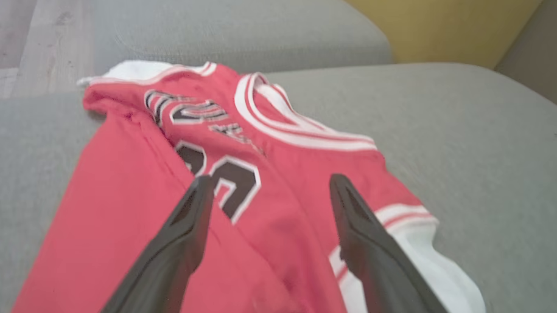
Ranking the point at (48, 43) and the point at (427, 112) by depth, the farther comes out as the point at (48, 43).
From the point at (341, 194) to the point at (540, 281) it is 208 mm.
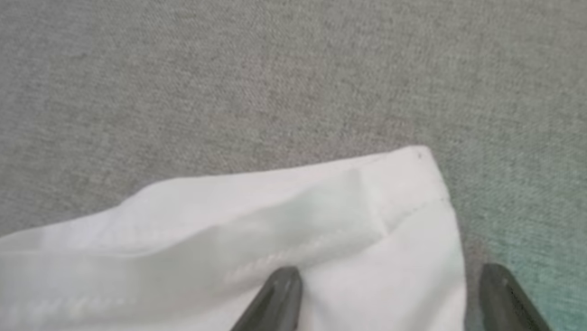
Ranking the point at (582, 159) and the point at (191, 19) by depth, the farther comes out as the point at (191, 19).
From the point at (471, 177) to the point at (435, 32) it is 46 mm.
